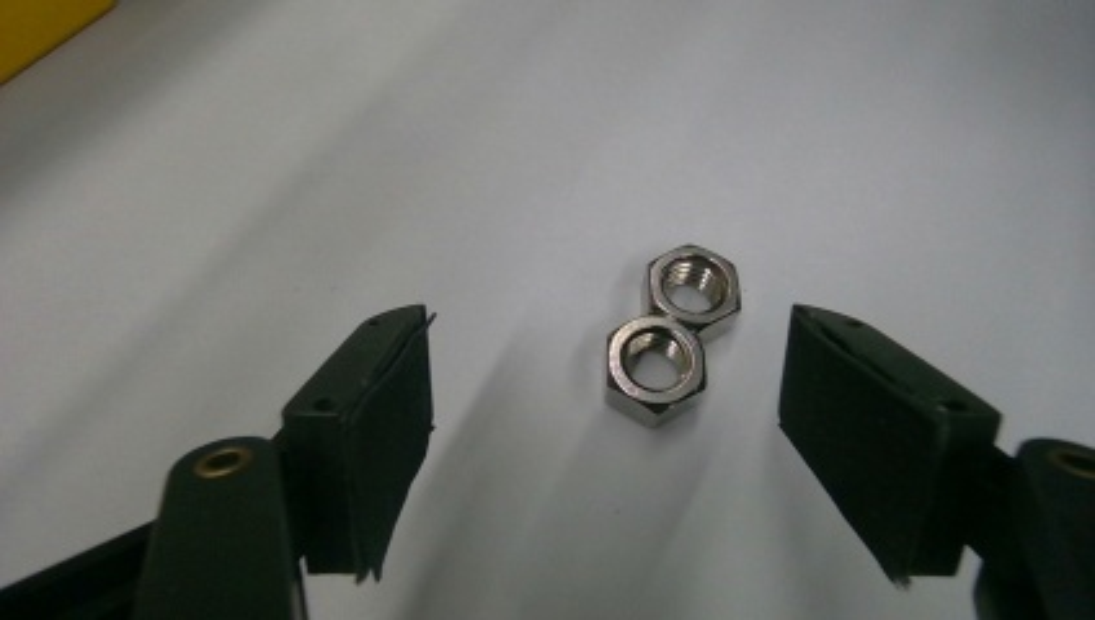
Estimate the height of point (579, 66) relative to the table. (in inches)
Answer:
0.0 inches.
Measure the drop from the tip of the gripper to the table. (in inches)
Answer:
0.6 inches.
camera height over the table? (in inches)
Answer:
4.7 inches.
